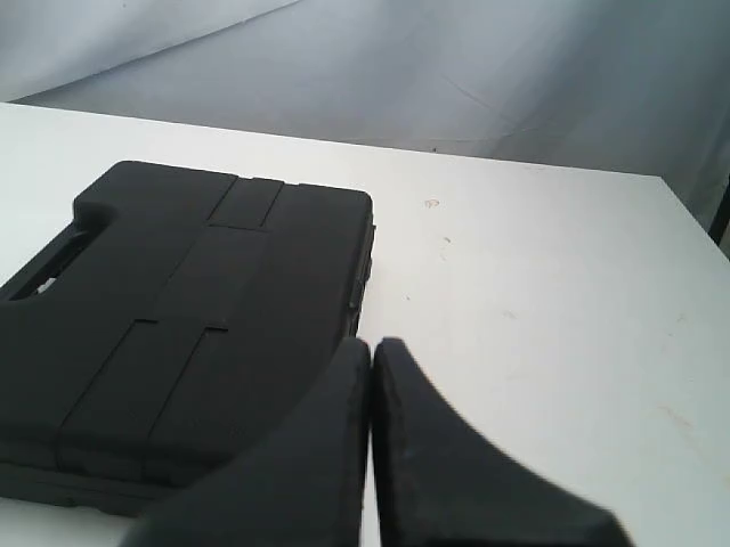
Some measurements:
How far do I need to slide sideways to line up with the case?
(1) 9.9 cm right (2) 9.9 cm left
2
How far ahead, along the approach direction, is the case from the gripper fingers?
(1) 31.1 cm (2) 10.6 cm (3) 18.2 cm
3
